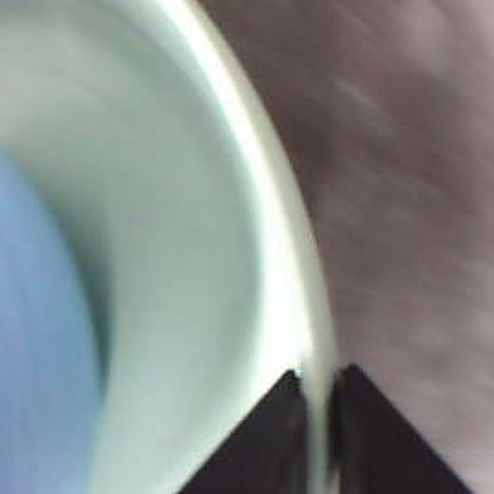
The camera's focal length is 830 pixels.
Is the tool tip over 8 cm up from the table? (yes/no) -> No.
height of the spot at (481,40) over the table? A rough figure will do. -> 0 cm.
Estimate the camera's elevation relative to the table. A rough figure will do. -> 16 cm.
